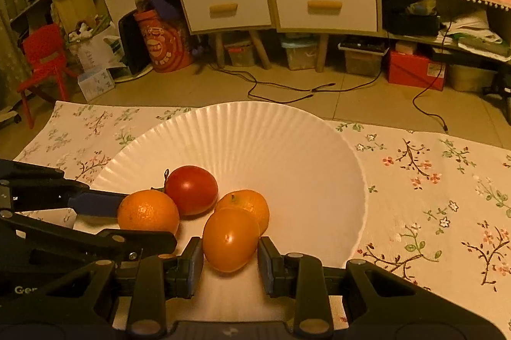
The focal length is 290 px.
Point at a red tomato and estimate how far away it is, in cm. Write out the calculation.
Position in the image: (192, 187)
Opposite edges: (177, 168), (207, 210)
Size in the image = √((207 − 177)² + (210 − 168)²) = 52 px
Physical size ≈ 3.9 cm
Depth = focal length × physical size ÷ size in the image = 290 × 3.9 ÷ 52 = 21.8 cm
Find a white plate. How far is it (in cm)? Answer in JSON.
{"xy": [279, 151], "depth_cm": 22.8}
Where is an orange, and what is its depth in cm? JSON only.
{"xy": [145, 210], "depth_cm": 17.7}
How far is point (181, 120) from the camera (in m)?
0.266
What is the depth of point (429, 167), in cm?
20.2
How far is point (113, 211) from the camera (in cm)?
19.8
